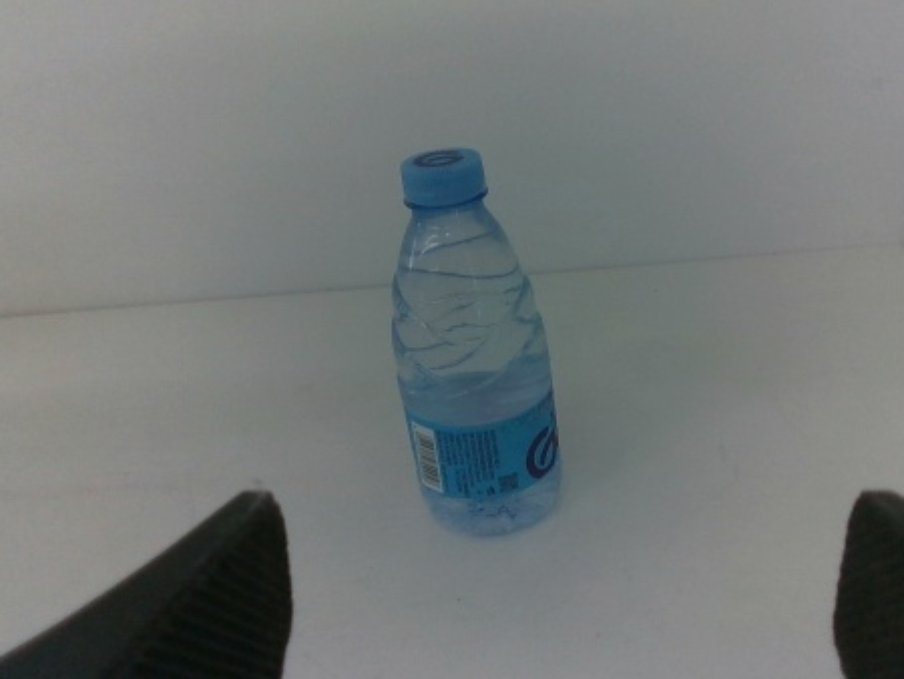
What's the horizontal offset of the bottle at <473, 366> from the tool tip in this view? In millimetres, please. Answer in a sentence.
Centering the tool tip on the bottle at <473, 366> calls for a sideways translation of 23mm left.
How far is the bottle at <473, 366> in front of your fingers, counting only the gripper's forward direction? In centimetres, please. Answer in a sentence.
In the pointing direction, the distance still to close between the jaws and the bottle at <473, 366> is 22.7cm.
